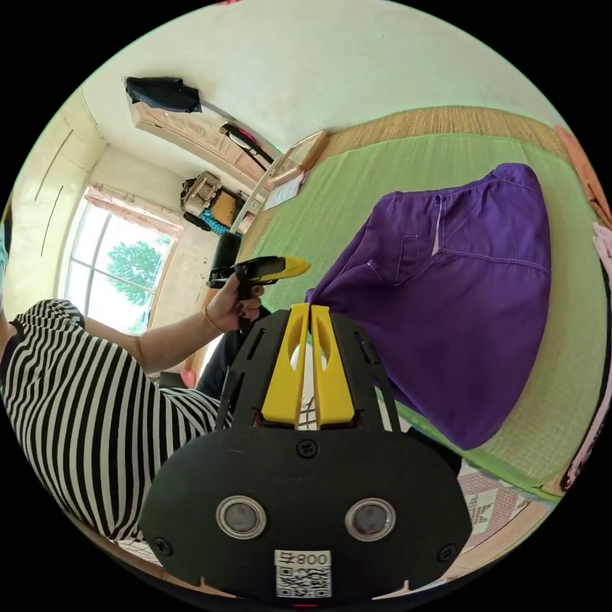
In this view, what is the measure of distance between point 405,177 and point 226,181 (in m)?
2.384

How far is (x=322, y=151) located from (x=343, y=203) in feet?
1.811

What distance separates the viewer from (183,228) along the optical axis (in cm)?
230.9

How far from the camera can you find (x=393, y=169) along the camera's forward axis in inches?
14.88

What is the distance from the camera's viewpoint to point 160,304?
253.1 cm

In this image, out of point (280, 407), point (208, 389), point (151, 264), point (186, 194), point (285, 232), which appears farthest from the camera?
point (151, 264)

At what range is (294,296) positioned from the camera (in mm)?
476

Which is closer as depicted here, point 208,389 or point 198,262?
point 208,389

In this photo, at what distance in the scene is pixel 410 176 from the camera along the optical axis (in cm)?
33.4

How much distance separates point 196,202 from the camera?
1729 millimetres

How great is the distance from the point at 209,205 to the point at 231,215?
38.3cm

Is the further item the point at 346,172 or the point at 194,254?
the point at 194,254

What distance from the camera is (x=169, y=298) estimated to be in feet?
8.527

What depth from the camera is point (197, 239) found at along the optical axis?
254.2 centimetres

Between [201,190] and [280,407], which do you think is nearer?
[280,407]

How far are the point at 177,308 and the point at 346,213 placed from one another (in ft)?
11.132

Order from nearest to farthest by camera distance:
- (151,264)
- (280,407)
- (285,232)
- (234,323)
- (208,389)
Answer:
1. (280,407)
2. (234,323)
3. (208,389)
4. (285,232)
5. (151,264)

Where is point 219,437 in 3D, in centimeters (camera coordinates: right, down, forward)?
(-2.9, 4.1, 4.5)

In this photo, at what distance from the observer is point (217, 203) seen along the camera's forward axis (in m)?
1.953

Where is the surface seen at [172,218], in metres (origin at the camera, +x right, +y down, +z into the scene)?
(-2.155, -1.477, 2.113)

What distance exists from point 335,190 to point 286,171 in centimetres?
45.4

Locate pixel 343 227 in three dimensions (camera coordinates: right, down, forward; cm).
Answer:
(9.6, -22.8, 44.6)
